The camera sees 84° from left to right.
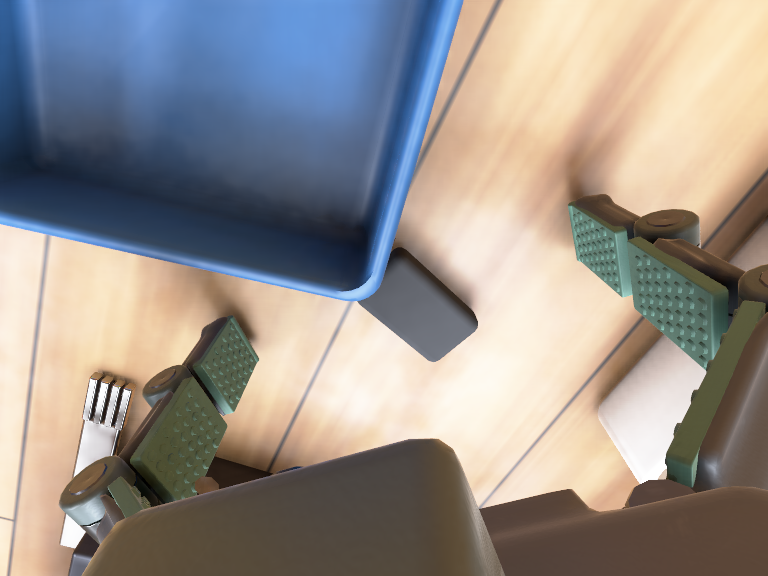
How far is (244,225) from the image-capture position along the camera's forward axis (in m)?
0.152

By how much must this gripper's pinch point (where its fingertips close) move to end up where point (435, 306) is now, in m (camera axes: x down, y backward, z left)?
(0.008, 0.004, -0.014)

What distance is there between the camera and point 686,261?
103mm

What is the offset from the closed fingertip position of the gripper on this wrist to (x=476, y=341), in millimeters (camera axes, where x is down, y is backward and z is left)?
(24, -20, -35)

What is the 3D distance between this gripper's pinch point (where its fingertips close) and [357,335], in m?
0.034

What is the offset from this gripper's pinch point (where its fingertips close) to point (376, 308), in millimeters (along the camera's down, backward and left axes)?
(8, 4, 9)

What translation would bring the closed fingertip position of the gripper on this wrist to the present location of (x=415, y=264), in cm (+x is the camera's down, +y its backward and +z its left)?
(-0.9, 0.9, -0.6)

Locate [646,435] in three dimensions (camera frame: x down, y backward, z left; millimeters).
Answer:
(61, -176, -109)

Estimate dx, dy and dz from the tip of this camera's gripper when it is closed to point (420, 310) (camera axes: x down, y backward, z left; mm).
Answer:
(9, 3, -8)

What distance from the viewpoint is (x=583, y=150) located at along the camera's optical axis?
0.509ft

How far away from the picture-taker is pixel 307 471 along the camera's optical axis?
34 mm

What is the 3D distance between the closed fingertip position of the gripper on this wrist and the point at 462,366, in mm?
55

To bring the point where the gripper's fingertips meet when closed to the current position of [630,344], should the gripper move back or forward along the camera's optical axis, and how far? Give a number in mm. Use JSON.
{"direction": "forward", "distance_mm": 22}

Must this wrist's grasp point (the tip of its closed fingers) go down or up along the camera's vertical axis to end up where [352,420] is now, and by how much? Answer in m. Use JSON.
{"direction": "down", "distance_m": 0.067}

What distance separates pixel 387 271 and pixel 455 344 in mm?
44

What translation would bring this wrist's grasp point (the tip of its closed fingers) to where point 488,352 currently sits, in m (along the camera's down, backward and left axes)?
(0.030, -0.023, -0.042)

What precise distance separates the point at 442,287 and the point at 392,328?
0.026 m

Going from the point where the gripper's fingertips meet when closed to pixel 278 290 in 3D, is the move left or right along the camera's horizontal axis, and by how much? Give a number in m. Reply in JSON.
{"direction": "left", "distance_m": 0.051}

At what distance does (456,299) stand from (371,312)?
0.115 feet

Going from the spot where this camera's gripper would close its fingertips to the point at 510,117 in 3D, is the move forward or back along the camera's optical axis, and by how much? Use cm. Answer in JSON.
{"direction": "back", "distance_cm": 2.3}
